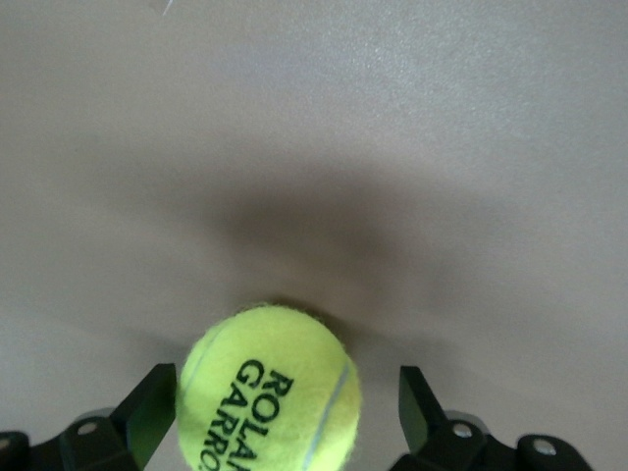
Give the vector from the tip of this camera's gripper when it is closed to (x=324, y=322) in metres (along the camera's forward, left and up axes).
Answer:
(0.003, -0.014, 0.022)

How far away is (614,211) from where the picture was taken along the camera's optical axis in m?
0.141

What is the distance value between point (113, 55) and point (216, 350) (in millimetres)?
121

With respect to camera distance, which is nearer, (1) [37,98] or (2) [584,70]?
(2) [584,70]

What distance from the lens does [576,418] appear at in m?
0.164

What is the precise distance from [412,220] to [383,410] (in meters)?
0.090

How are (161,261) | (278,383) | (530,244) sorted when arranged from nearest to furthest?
(278,383) < (530,244) < (161,261)

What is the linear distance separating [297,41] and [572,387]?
0.590ft

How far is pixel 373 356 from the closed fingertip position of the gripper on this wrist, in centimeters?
3.7

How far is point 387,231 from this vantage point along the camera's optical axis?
0.501ft

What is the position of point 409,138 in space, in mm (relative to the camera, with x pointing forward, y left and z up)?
(143, -35, 37)

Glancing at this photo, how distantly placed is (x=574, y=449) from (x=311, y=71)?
0.464 feet

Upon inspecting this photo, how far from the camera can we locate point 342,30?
5.35 inches

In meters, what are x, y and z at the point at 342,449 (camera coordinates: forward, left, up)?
(0.129, -0.009, -0.073)

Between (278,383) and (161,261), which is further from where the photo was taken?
(161,261)

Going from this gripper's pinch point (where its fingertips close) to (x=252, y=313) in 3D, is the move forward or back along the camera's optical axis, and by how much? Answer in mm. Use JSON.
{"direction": "back", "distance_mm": 25}

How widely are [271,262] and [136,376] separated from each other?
93 millimetres

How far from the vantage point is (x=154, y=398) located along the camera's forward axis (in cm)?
12.9

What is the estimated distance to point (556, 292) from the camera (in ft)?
0.495

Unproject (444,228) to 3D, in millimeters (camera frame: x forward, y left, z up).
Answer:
(150, -51, 4)

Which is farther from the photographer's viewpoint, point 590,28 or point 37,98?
point 37,98

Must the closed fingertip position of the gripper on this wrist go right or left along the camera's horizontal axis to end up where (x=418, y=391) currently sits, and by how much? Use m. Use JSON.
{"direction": "right", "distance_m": 0.045}

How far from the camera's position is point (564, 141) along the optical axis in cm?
13.6

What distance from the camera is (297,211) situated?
0.155 metres

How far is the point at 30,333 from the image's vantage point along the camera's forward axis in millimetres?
187

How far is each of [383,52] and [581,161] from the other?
0.271 feet

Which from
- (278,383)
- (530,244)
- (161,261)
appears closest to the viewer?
(278,383)
